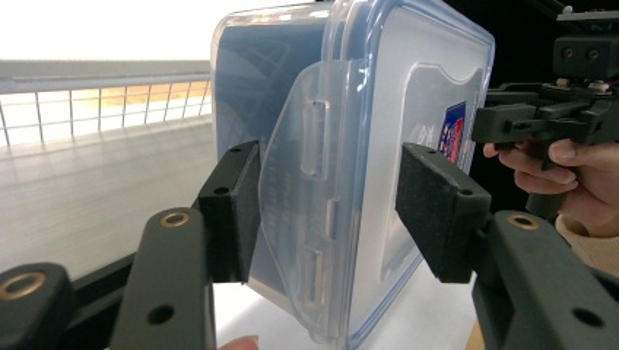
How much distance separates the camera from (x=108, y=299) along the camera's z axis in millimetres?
65

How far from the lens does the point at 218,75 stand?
13.3cm

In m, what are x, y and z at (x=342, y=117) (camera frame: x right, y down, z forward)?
(0.010, -0.017, 0.096)

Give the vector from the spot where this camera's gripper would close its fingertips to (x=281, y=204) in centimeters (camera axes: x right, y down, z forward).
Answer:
(-2.1, 0.9, 0.9)

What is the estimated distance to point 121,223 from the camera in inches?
11.84

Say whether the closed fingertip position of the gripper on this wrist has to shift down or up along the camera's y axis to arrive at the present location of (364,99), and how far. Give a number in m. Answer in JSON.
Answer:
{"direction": "up", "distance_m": 0.025}

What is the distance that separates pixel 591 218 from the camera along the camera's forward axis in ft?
0.90

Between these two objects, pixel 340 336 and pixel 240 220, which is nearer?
pixel 240 220

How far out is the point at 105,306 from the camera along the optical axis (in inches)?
2.50

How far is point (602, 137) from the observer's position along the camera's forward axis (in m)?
0.21

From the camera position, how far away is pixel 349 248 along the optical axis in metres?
0.11

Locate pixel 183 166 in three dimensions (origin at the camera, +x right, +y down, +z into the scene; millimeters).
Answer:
(-155, -10, 389)

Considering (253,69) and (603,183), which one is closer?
(253,69)

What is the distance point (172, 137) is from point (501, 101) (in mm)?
373

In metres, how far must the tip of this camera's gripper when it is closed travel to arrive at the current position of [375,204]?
0.02

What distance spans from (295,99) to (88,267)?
0.26 m

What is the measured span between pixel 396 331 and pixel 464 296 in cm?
16.2

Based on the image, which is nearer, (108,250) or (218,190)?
(218,190)

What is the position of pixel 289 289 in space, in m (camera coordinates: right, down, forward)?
(-0.008, 0.048, 0.133)

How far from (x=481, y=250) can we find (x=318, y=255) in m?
0.06

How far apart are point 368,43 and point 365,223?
6.0 cm

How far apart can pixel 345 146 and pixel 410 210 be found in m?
0.03

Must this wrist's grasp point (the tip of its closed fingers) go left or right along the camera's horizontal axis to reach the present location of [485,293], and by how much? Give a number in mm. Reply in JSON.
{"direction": "right", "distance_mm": 31}

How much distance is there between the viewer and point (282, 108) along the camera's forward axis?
113 millimetres

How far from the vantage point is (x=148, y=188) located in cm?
34.2

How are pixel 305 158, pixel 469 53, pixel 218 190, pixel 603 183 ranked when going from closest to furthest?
1. pixel 218 190
2. pixel 305 158
3. pixel 469 53
4. pixel 603 183

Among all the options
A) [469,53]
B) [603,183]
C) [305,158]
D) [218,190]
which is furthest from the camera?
[603,183]
